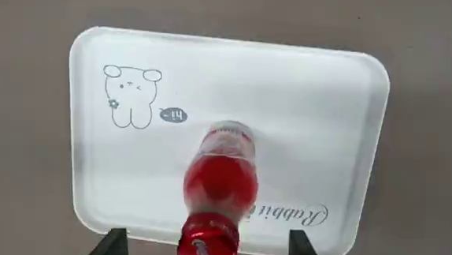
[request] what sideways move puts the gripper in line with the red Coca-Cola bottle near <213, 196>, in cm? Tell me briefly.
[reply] That's 0.1cm to the right.
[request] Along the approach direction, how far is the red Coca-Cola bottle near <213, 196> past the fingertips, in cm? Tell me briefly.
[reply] About 1.4cm.
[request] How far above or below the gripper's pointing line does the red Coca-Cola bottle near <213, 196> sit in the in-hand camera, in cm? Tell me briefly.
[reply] It's 1.7cm up.
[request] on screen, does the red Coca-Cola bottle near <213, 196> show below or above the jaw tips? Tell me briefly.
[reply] The red Coca-Cola bottle near <213, 196> appears above the jaw tips in the image.
